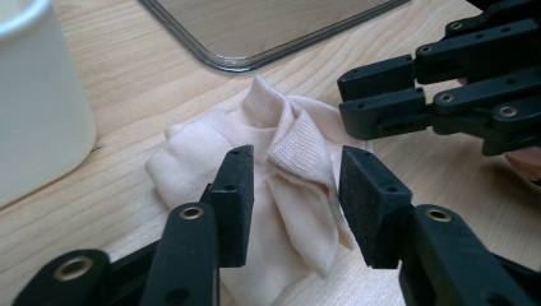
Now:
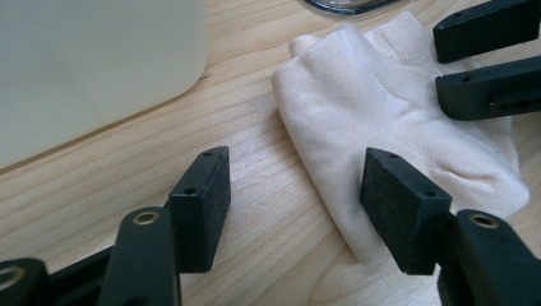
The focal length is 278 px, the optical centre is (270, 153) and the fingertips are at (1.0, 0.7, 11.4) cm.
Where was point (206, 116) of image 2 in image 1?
[98, 190]
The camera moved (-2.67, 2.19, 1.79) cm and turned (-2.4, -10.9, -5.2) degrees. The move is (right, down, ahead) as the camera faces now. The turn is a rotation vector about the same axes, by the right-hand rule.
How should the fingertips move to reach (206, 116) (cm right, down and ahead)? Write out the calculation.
Same point in image 1: (98, 190)
Lens distortion: small
Without the rotation = (98, 190) rotated by (2.4, 10.9, 5.2) degrees = (163, 163)
Shift in y = 163 - 116 = 47 px
Pixels from centre = 163 - 153 = 10 px
Depth = (focal length * move down - pixels from centre * move ahead) / shift = (278 * 2.19 - 10 * 1.79) / 47 = (608.82 - 17.9) / 47 = 590.92 / 47 = 12.6 cm
Right of the camera = (x - centre x) * depth / focal length = (206 - 270) * 12.6 / 278 = -2.9 cm
Down from the camera = (y - centre y) * depth / focal length = (116 - 153) * 12.6 / 278 = -1.7 cm
Offset = (right, down, depth) - fingertips = (-2.9, -1.7, 12.6) - (1.0, 0.7, 11.4) = (-3.9, -2.4, 1.2) cm
Would the fingertips close on that exact spot? no
